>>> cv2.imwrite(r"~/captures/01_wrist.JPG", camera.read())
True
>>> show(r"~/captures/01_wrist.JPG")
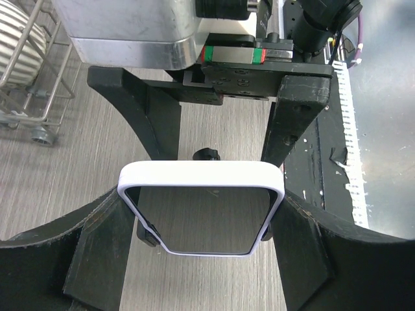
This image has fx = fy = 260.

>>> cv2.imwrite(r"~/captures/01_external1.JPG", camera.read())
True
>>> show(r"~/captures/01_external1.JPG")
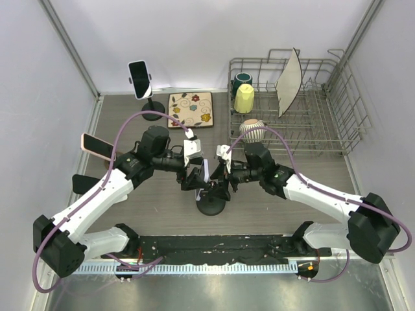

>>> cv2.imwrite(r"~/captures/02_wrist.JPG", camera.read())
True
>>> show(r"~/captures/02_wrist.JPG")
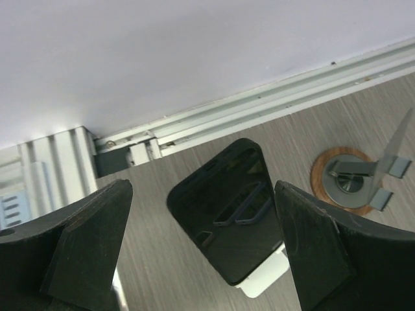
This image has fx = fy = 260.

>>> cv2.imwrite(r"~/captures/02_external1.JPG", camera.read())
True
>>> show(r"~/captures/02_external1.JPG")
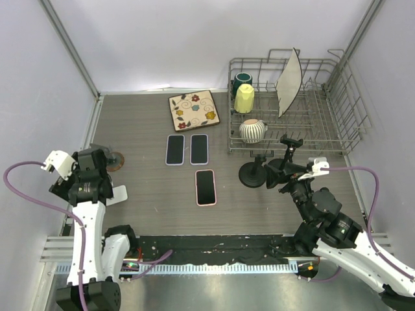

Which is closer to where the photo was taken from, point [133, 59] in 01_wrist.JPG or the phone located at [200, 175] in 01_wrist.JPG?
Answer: point [133, 59] in 01_wrist.JPG
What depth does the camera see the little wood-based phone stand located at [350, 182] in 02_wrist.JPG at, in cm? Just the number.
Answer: 32.1
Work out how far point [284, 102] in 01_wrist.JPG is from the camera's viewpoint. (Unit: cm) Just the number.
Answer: 11.5
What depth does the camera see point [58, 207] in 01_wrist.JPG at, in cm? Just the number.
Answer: 34.1
